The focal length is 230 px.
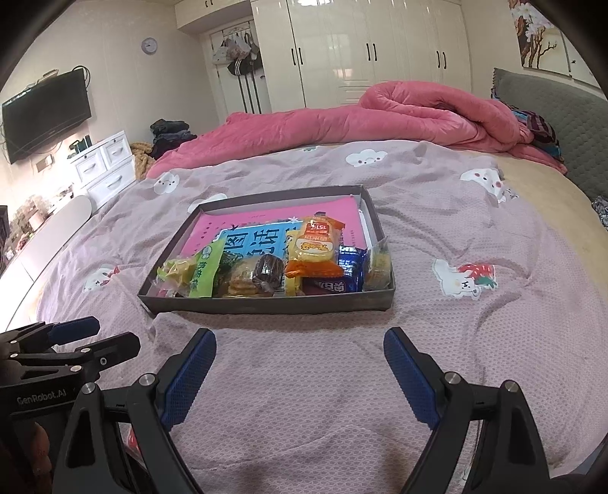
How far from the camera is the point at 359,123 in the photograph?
0.659 m

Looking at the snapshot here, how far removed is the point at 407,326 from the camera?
0.196m

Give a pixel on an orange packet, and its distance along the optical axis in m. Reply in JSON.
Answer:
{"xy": [315, 247], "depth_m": 0.221}

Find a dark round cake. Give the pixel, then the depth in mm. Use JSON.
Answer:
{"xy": [268, 272], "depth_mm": 227}

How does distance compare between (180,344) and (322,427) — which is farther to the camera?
(180,344)

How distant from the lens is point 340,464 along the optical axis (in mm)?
121

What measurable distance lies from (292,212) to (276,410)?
29.8 cm

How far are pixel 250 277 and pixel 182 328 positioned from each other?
0.318 feet

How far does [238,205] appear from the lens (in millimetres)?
401

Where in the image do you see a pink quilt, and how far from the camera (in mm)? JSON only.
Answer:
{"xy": [361, 118], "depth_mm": 658}

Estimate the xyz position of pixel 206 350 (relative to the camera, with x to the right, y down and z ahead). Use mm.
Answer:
(-46, 41, 101)

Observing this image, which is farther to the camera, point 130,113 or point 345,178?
point 130,113

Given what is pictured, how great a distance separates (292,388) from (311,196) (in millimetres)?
303

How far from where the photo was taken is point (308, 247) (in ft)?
0.726

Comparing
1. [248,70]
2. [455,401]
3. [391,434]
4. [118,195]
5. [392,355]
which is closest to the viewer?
[455,401]

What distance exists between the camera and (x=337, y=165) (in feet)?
1.585

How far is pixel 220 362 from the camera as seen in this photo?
0.203 m

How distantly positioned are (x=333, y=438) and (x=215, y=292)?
0.622 feet

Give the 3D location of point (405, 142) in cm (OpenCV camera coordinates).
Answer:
(25.7, -30.4, 47.6)

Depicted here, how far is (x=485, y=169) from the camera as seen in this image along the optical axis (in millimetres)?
347

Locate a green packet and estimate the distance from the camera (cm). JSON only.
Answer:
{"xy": [203, 272], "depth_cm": 24.1}

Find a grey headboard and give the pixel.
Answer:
(551, 110)

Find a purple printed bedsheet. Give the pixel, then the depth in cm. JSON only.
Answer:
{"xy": [456, 213], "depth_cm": 29.9}
